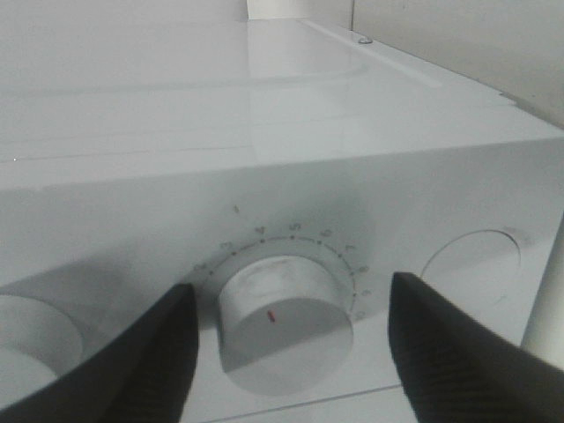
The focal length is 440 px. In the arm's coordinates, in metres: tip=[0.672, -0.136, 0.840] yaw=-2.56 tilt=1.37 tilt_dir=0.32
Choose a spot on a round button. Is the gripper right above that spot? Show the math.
Round button: at (481, 265)
Going straight down, the gripper lands at: (282, 310)
Gap right in the image ≈ -0.006 m (measured in the arm's xy plane; from this camera angle, the point appears right of the landing spot)
Gap up in the image ≈ 0.007 m
Image right, in the arm's axes = (cos(yaw), sin(yaw)) = (cos(-2.56), sin(-2.56)) = (-0.836, -0.549)
Image up, in the arm's axes = (-sin(yaw), cos(yaw)) = (0.549, -0.836)
Move = gap right · image right + gap up · image up = -0.006 · (-0.836, -0.549) + 0.007 · (0.549, -0.836) = (0.009, -0.003) m
New position = tip + move = (0.672, -0.136) + (0.009, -0.003) = (0.681, -0.139) m
Length of the move = √(0.009² + (-0.003)²) = 0.009 m
Lined up (within 0.02 m)? 0.009 < 0.02, so yes
